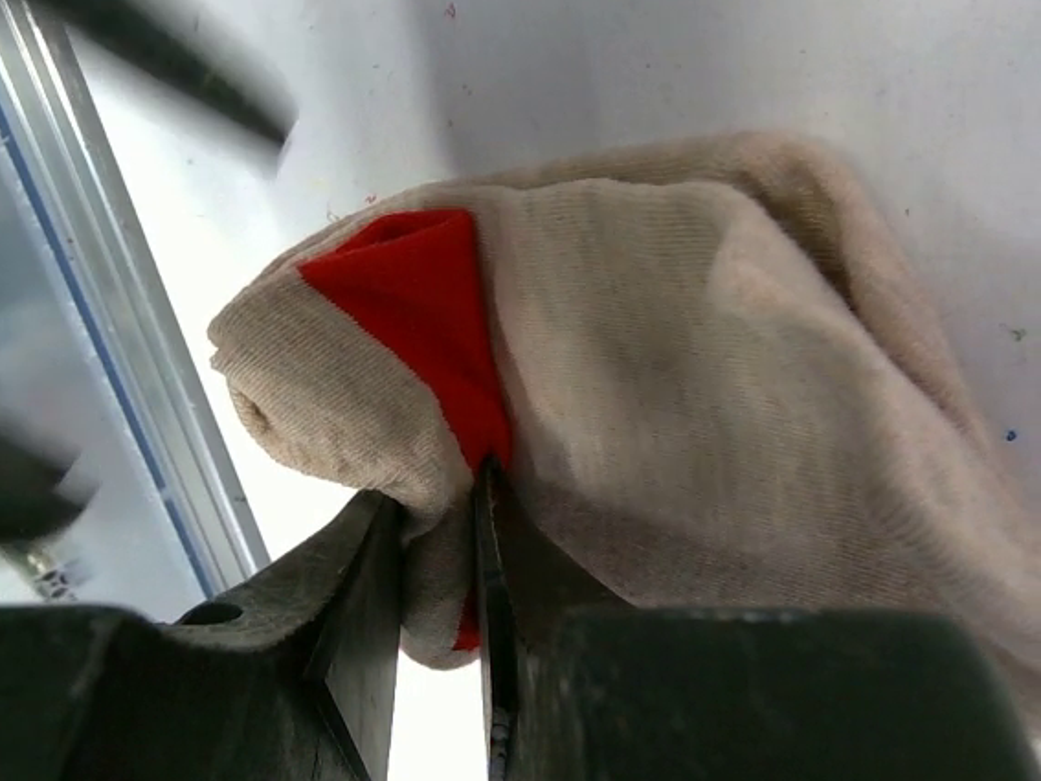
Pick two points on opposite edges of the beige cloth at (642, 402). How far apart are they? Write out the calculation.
Physical size ~ 10.7 cm
Edge pixels: (223, 373), (983, 427)
Size in pixels = sqrt((983 - 223)**2 + (427 - 373)**2) = 762 px
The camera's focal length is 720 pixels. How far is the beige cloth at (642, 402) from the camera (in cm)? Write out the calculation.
Distance from the camera = focal length * physical size / size in pixels = 720 * 10.7 / 762 = 10.1 cm
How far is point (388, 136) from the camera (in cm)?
13.7
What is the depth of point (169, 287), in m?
0.24
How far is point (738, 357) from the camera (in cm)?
9.7
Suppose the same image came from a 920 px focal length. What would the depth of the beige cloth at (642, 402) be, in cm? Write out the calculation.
Distance from the camera = focal length * physical size / size in pixels = 920 * 10.7 / 762 = 12.9 cm
